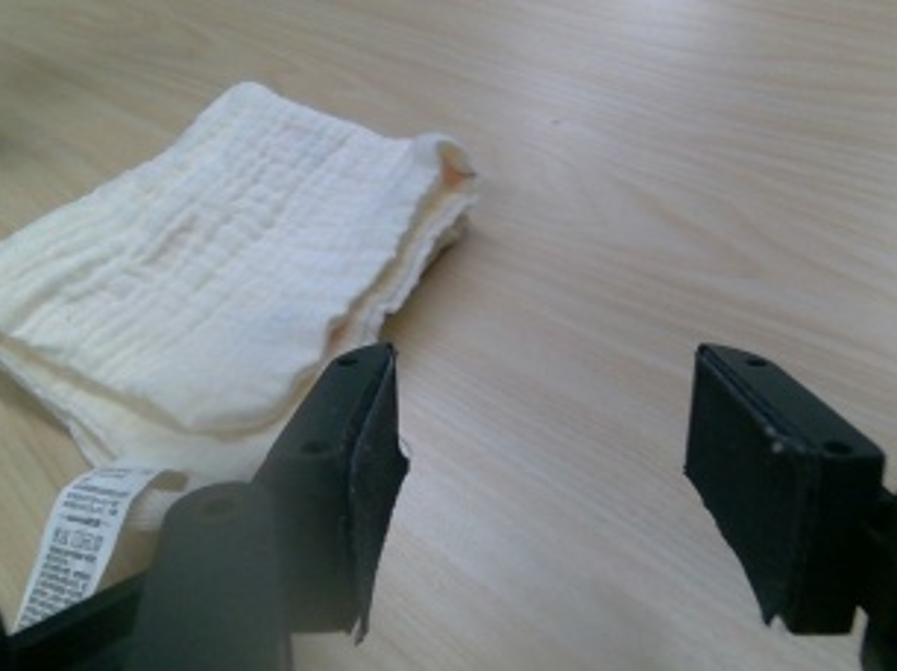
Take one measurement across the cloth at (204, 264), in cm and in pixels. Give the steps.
Real span ~ 14.2 cm
Edges: (56, 413), (346, 123)
Span in the image = sqrt((346 - 56)**2 + (413 - 123)**2) = 410 px
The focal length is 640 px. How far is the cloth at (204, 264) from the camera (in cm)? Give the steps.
Distance = focal length * real span / span in the image = 640 * 14.2 / 410 = 22.2 cm
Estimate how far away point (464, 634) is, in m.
0.149
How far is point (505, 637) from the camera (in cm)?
14.7
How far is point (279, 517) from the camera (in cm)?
6.9
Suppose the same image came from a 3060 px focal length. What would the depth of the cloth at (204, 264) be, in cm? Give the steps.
Distance = focal length * real span / span in the image = 3060 * 14.2 / 410 = 106.0 cm
